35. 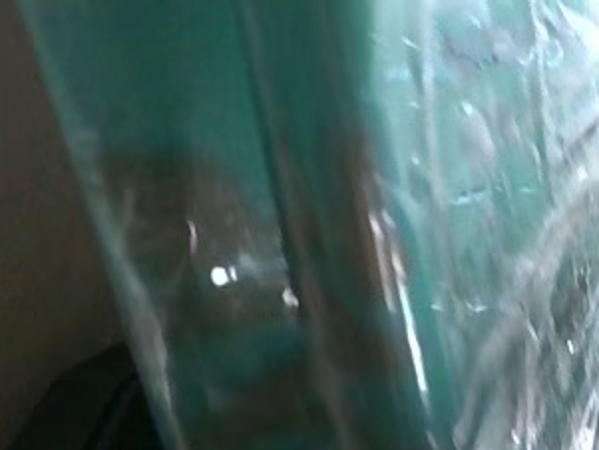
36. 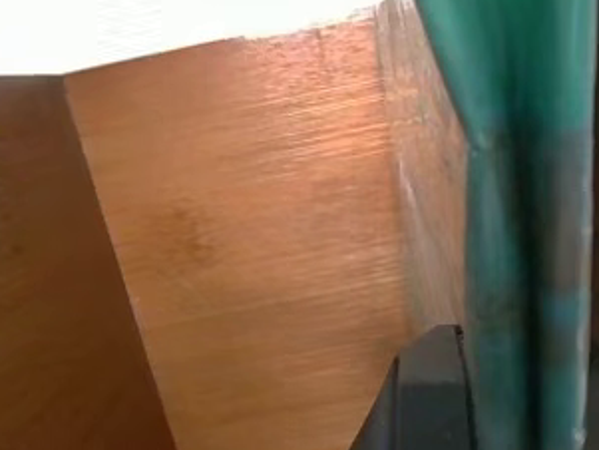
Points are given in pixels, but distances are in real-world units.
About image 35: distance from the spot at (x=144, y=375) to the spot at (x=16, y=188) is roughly 0.033 meters
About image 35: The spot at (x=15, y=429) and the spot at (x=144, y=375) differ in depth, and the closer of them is the spot at (x=144, y=375).
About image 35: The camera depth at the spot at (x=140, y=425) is 0.074 meters.
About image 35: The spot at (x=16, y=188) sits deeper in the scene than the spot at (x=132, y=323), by 0.024 meters.
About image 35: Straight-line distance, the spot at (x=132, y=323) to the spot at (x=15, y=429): 0.029 meters.
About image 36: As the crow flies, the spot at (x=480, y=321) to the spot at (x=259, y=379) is 0.203 meters.
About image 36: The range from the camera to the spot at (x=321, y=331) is 0.256 meters.
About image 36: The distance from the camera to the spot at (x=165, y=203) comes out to 0.248 meters.
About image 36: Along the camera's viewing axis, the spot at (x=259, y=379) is 0.259 meters out.
